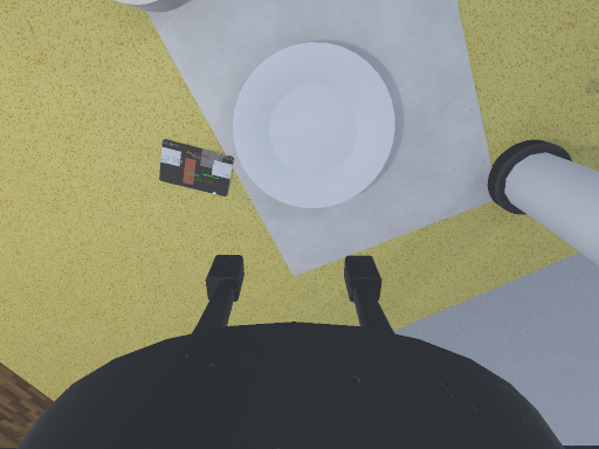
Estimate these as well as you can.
1. Left or right: which way must the jaws travel to line up with the plate at (x=314, y=125)?
right
2. Left or right: which way must the jaws travel to line up with the spot at (x=427, y=73)?
right
3. Left or right: which way must the jaws travel to line up with the card at (x=195, y=167)?
left
